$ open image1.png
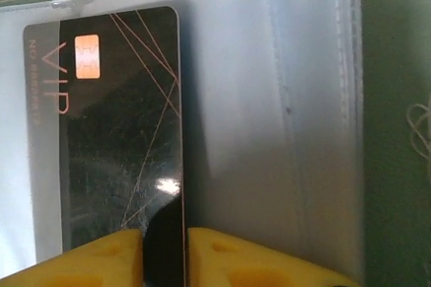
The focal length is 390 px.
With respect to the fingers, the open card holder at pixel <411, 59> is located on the right.
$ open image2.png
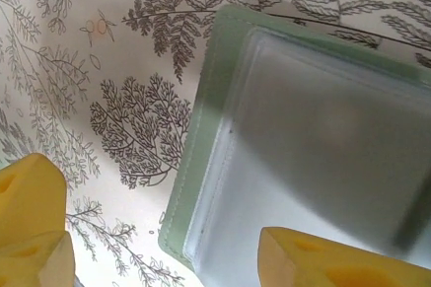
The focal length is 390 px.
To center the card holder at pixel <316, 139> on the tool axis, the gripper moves 43 millimeters to the right and 16 millimeters up.
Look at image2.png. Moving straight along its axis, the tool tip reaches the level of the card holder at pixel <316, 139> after 23 millimeters.
